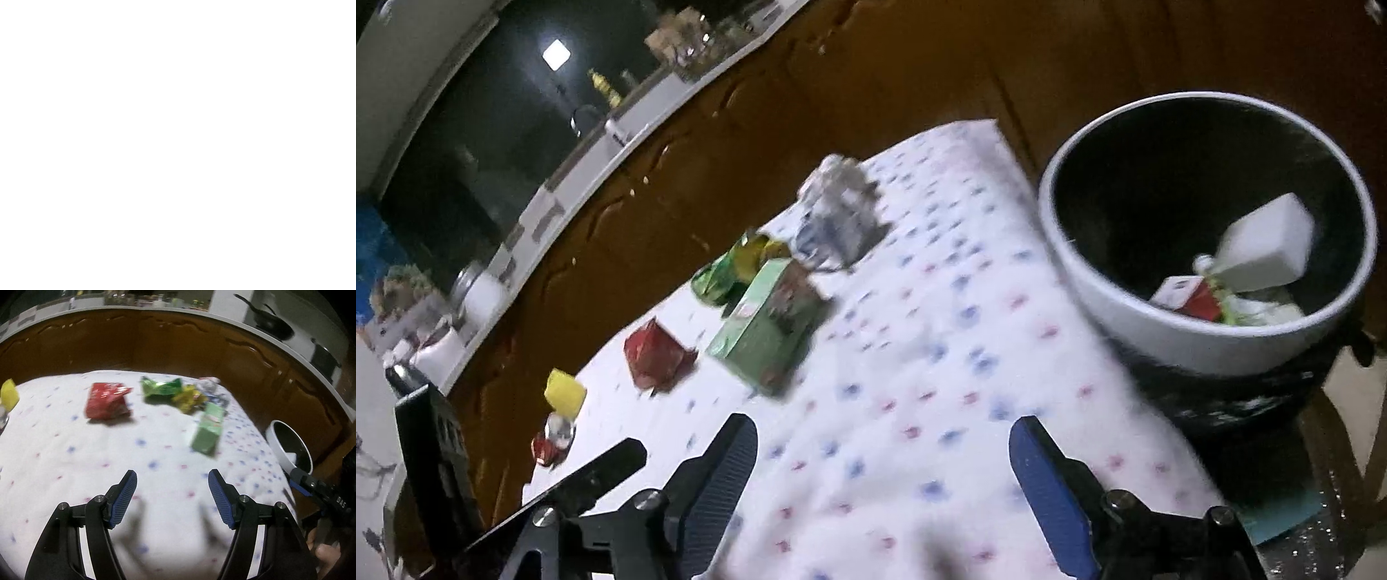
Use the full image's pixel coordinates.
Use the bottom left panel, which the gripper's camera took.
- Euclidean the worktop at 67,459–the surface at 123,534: 12.8 cm.
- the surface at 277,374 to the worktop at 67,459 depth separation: 33.0 cm.
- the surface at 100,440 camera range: 19.1 cm.
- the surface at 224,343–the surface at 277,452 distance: 67.8 cm.
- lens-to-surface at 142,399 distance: 28.0 cm.
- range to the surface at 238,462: 22.0 cm.
